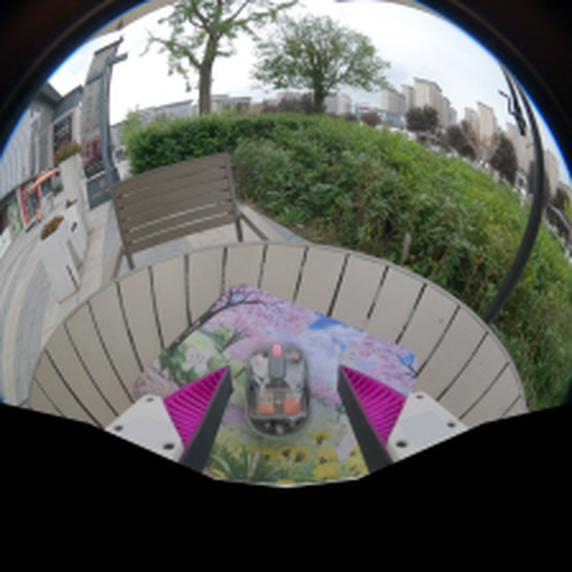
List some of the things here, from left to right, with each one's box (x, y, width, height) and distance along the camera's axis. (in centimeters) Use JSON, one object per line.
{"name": "brown slatted chair", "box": [112, 153, 156, 115], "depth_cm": 72.0}
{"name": "floral mouse pad", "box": [133, 286, 283, 199], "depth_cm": 27.5}

